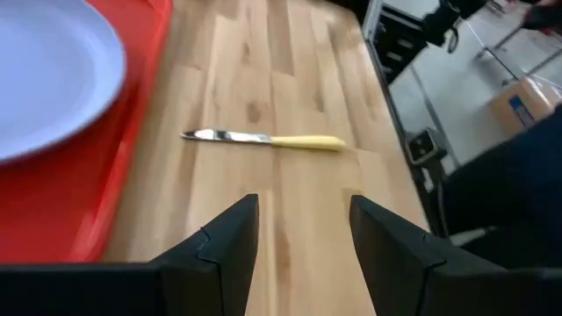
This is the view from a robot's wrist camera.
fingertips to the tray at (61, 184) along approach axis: 12.7 centimetres.
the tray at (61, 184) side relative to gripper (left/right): Left.
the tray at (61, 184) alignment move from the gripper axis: Left by 20.4 centimetres; down by 4.9 centimetres.
